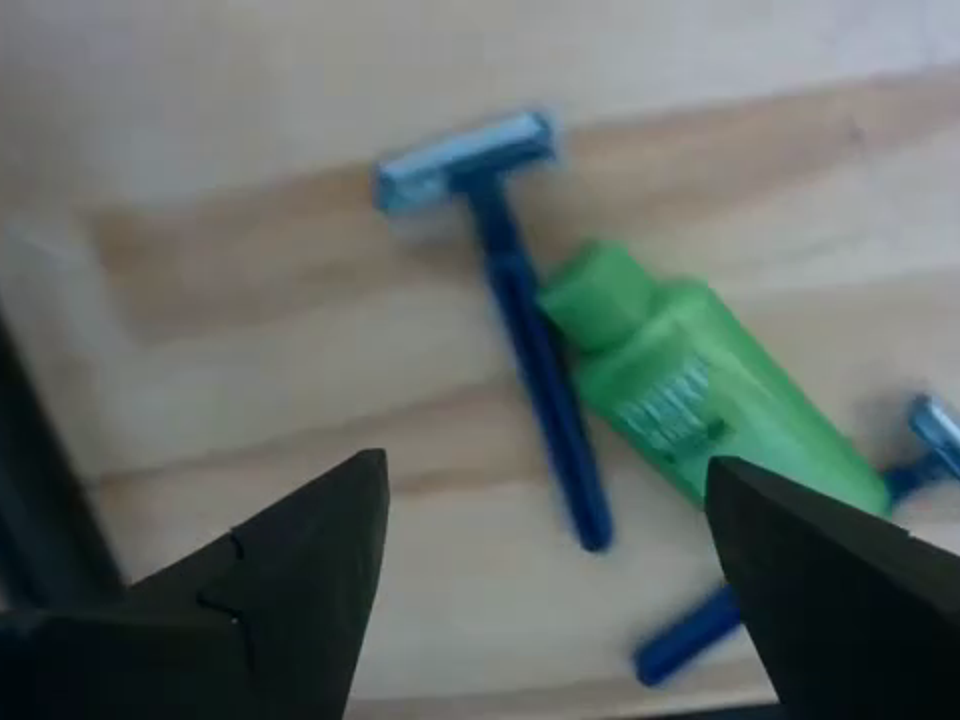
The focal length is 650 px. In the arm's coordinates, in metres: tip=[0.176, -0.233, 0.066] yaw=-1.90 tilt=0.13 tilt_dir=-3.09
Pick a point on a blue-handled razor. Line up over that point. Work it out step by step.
Blue-handled razor: at (515, 319)
Spot straight below the gripper: (519, 334)
Error right in the picture ~ -0.001 m
Error up in the picture ~ 0.004 m
Picture right, in the arm's axes = (cos(yaw), sin(yaw)) = (cos(-1.90), sin(-1.90)) = (-0.323, -0.946)
Picture up, in the arm's axes = (-sin(yaw), cos(yaw)) = (0.946, -0.323)
Move = error right * picture right + error up * picture up = -0.001 * (-0.323, -0.946) + 0.004 * (0.946, -0.323) = (0.004, 0.000) m
New position = tip + move = (0.176, -0.233) + (0.004, 0.000) = (0.180, -0.233) m
Distance to move = sqrt(0.004**2 + 0.000**2) = 0.004 m
Lined up already (within 0.02 m)? 0.004 < 0.02, so yes
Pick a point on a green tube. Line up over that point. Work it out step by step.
Green tube: at (695, 401)
Spot straight below the gripper: (519, 334)
Error right in the picture ~ 0.041 m
Error up in the picture ~ -0.010 m
Picture right, in the arm's axes = (cos(yaw), sin(yaw)) = (cos(-1.90), sin(-1.90)) = (-0.323, -0.946)
Picture up, in the arm's axes = (-sin(yaw), cos(yaw)) = (0.946, -0.323)
Move = error right * picture right + error up * picture up = 0.041 * (-0.323, -0.946) + (-0.010) * (0.946, -0.323) = (-0.023, -0.036) m
New position = tip + move = (0.176, -0.233) + (-0.023, -0.036) = (0.153, -0.269) m
Distance to move = sqrt((-0.023)**2 + (-0.036)**2) = 0.043 m
Lined up already (within 0.02 m)? 0.043 >= 0.02, so no
